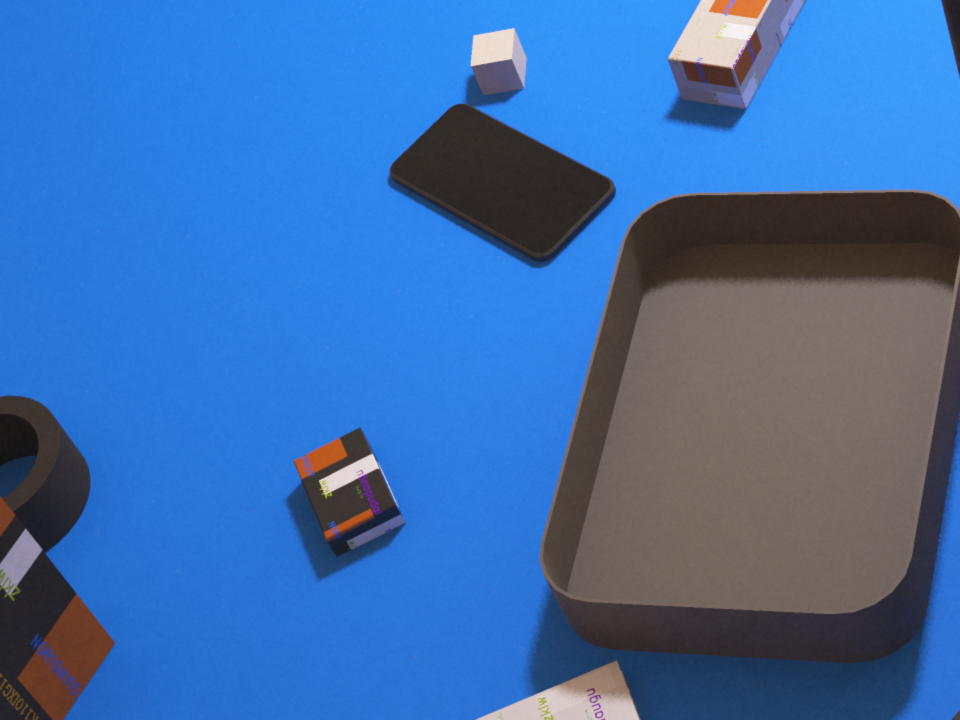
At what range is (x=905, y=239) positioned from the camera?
1.572 m

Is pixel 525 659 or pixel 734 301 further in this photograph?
pixel 734 301

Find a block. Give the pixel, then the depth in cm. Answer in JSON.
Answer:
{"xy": [498, 61], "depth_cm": 175.2}

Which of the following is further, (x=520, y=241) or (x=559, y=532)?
(x=520, y=241)

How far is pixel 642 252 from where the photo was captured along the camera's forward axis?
160.7cm

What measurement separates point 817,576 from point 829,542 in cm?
2.4

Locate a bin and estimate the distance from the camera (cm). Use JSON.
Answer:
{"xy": [765, 428], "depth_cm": 152.0}

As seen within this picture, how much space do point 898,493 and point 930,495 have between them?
4.7 cm

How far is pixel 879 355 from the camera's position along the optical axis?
1528 mm

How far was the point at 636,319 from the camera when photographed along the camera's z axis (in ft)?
5.261

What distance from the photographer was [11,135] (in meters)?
1.912

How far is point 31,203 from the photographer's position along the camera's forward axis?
1857 millimetres

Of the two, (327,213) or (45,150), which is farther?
(45,150)

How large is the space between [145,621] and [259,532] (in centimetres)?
9.0

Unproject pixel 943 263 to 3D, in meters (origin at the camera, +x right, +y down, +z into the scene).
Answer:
(0.287, -0.060, 1.556)

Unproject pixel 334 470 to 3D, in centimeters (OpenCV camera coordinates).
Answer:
(-9.1, 6.9, 158.0)

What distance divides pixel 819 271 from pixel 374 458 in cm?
30.3

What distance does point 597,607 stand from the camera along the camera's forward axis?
142.4cm

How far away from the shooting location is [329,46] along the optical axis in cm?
186.3
